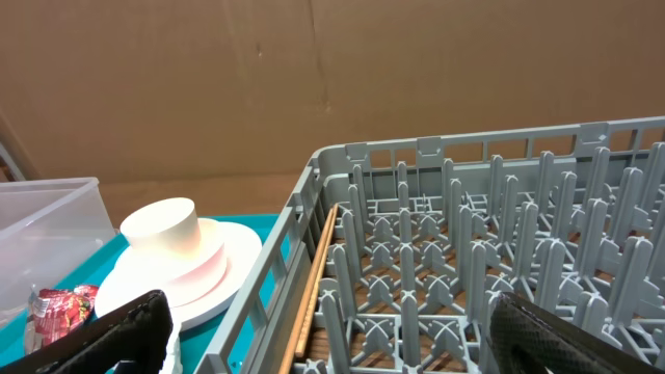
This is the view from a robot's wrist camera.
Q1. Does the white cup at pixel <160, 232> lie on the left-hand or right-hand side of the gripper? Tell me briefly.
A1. Left for the white cup at pixel <160, 232>.

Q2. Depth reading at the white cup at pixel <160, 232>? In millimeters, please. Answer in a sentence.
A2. It's roughly 333 millimetres from the lens.

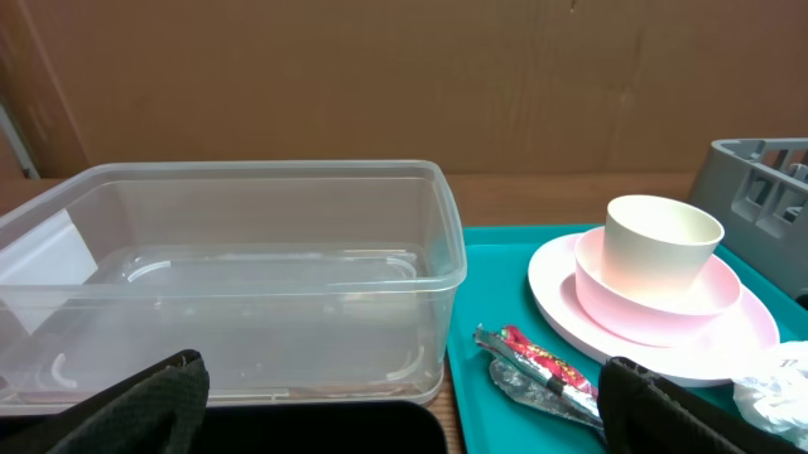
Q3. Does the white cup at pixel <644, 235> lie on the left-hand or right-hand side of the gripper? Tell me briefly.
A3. Right for the white cup at pixel <644, 235>.

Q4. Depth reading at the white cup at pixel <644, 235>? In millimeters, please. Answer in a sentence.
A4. It's roughly 284 millimetres from the lens.

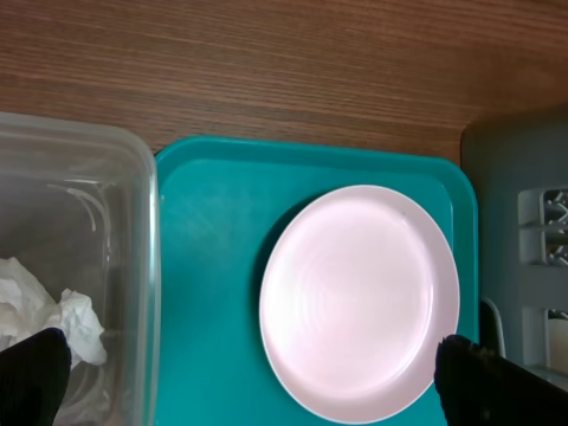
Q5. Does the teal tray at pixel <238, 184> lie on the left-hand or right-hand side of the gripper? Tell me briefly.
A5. Left for the teal tray at pixel <238, 184>.

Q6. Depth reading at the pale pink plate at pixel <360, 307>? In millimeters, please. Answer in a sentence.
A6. It's roughly 324 millimetres from the lens.

